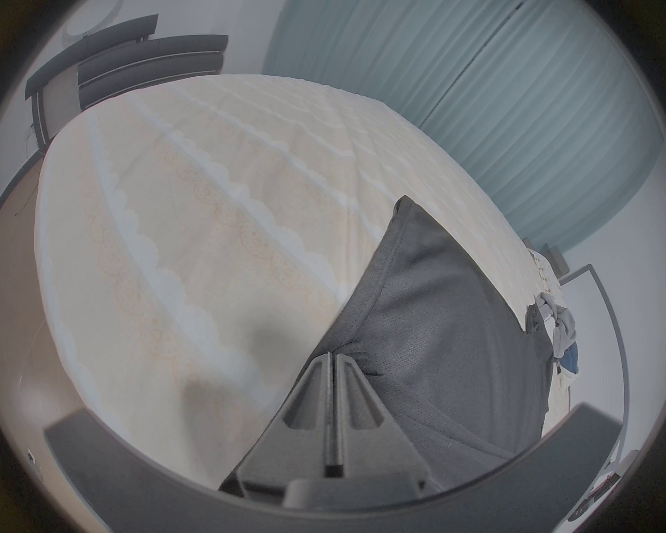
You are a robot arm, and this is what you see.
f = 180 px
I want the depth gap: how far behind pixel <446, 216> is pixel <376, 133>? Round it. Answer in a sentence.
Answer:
Pixel <376, 133> is 0.07 m farther back.
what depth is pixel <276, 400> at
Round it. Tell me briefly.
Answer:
About 0.07 m.
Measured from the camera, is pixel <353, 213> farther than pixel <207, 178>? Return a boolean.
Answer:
True
